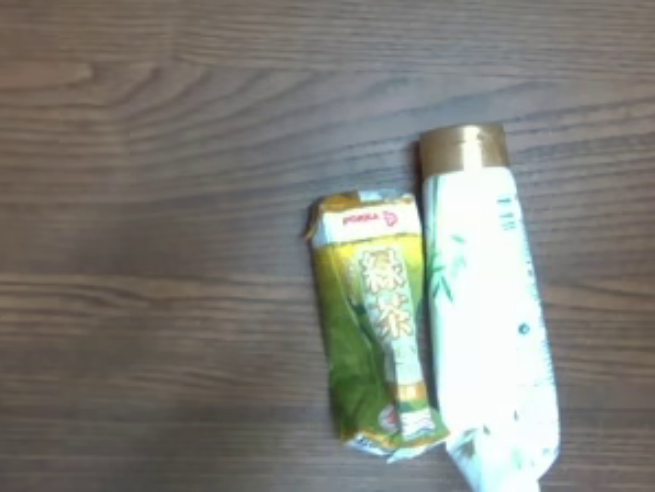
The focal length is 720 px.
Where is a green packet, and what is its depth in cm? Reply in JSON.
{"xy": [368, 233], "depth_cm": 37.2}
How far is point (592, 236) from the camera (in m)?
0.424
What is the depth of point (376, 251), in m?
0.370
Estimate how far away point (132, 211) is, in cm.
40.6
